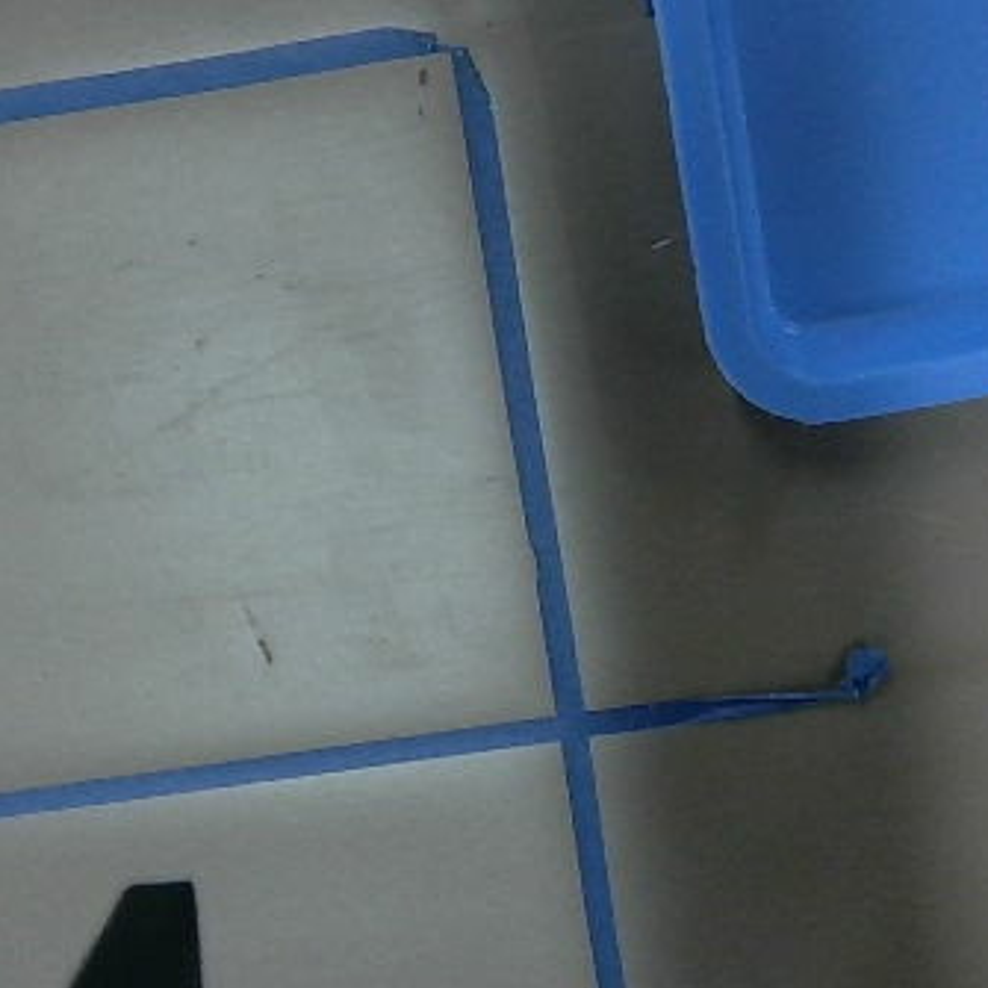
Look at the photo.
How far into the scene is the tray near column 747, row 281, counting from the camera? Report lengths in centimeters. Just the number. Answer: 41.8
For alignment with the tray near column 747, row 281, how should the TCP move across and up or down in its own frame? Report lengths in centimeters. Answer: right: 5.6 / up: 6.5
